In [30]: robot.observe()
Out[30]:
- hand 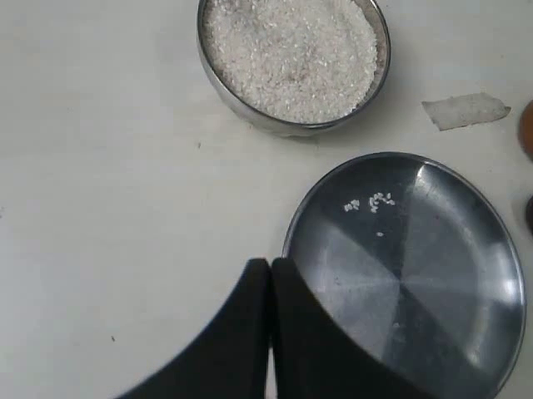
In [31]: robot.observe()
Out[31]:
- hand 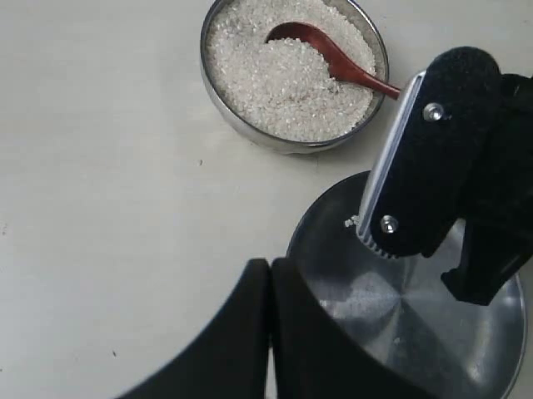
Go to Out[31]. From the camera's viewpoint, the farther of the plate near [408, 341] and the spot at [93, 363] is the plate near [408, 341].
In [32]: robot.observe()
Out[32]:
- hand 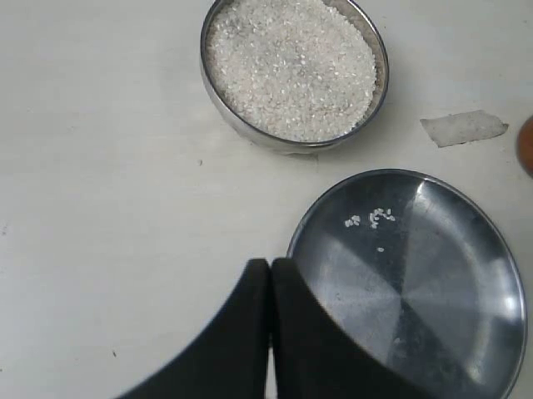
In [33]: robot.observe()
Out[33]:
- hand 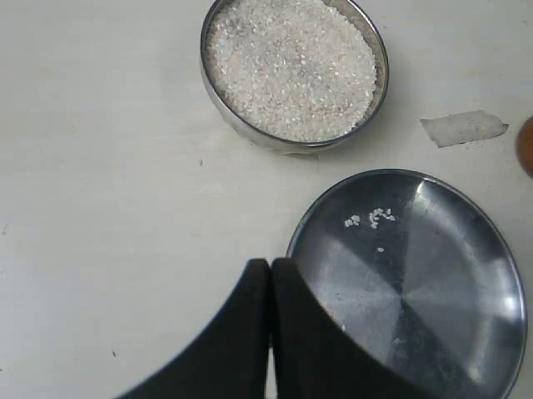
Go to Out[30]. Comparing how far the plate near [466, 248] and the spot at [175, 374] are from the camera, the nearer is the spot at [175, 374].
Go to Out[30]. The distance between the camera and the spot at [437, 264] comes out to 33.2 centimeters.
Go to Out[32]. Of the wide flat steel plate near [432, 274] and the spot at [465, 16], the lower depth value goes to the wide flat steel plate near [432, 274].
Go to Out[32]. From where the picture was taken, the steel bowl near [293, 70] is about 29.4 centimeters away.
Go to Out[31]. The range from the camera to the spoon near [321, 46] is 30.5 centimeters.
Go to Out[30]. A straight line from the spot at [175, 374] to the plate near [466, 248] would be 32.9 centimeters long.
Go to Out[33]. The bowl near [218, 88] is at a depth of 27.3 centimeters.
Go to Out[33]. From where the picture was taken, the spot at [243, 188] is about 32.0 centimeters away.
